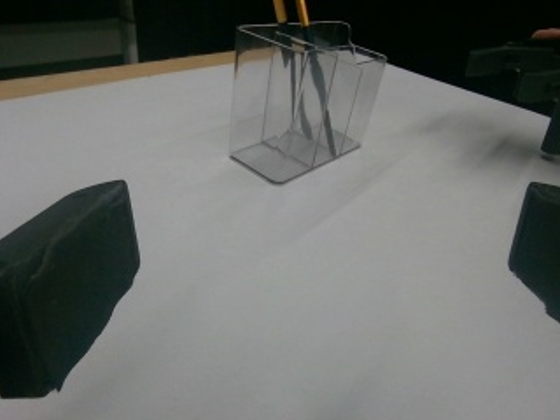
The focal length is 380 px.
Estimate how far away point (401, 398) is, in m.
0.172
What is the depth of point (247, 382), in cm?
16.6
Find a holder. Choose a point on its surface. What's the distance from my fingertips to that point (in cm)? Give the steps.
Where the fingertips would meet: pixel (314, 193), depth ≈ 10.8 cm
Holder: pixel (307, 83), depth ≈ 25.8 cm
Ahead = object depth - fingertip depth = 25.8 - 10.8 = 15.0 cm
Right of the fingertips ≈ 0.2 cm
Down from the fingertips ≈ -8.2 cm
Distance = √(ahead² + right² + down²) = √(15.0² + 0.2² + (-8.2)²) = 17.1 cm
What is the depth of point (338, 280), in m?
0.225
